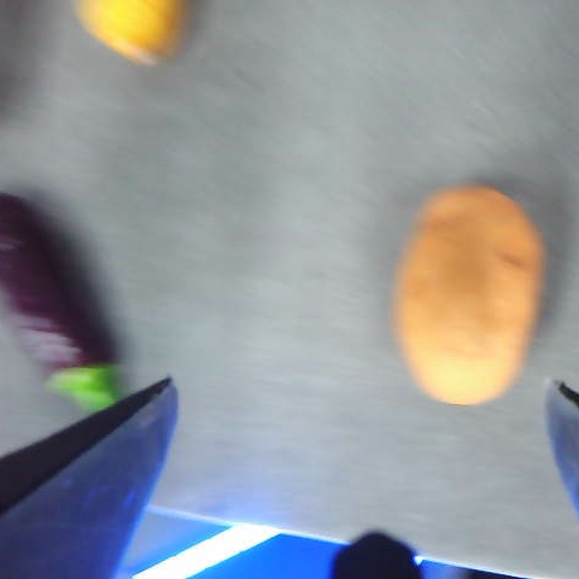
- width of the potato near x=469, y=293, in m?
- 0.06 meters
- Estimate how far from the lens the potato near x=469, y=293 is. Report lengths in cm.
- 22 centimeters
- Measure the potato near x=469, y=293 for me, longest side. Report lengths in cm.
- 9 centimeters
